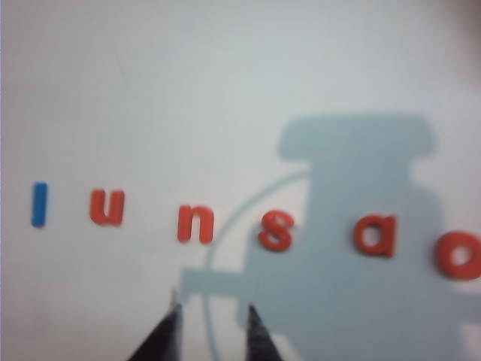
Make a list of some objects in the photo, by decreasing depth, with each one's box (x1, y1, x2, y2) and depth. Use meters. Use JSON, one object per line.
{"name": "blue plastic letter", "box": [32, 182, 48, 227], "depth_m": 0.255}
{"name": "red plastic letter", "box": [89, 189, 125, 225], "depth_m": 0.240}
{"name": "red plastic letter", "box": [177, 205, 214, 244], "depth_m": 0.221}
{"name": "red plastic letter", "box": [258, 210, 295, 252], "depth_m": 0.204}
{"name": "red plastic letter", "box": [354, 215, 397, 257], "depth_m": 0.188}
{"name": "red plastic letter", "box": [435, 232, 481, 280], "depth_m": 0.181}

